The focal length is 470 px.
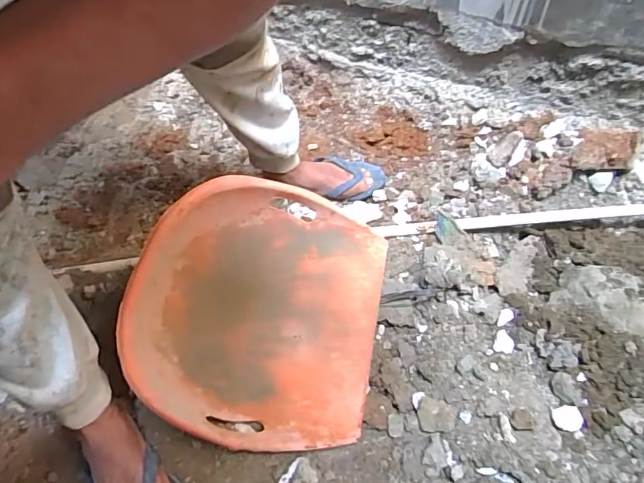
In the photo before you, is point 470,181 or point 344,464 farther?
point 470,181

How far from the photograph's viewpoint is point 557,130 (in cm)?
111.1

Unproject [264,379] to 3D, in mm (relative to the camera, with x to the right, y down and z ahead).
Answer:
(-97, 234, 795)

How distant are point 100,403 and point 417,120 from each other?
95.1 cm

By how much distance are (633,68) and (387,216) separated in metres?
0.663

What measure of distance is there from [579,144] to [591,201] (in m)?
0.132

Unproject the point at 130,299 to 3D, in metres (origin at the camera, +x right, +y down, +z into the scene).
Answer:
(-0.277, 0.083, 0.687)

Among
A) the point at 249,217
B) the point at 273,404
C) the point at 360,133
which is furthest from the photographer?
the point at 360,133

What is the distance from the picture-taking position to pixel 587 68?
1061mm

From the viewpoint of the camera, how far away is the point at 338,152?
1.189 m

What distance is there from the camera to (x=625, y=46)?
97.4cm

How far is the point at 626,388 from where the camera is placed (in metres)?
0.723

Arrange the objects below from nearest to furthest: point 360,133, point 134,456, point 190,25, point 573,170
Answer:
point 190,25 → point 134,456 → point 573,170 → point 360,133

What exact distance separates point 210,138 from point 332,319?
61.3 cm

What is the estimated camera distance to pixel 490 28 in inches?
41.04

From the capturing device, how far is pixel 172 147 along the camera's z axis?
1.197 metres

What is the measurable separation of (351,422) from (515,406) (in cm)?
26.5

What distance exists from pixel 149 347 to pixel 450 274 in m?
0.517

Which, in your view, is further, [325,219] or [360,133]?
[360,133]

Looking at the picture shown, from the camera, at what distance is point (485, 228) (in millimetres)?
982

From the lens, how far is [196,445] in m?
0.730

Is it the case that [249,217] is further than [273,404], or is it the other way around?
[249,217]

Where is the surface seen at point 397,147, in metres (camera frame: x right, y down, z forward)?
(0.194, -0.241, 1.188)
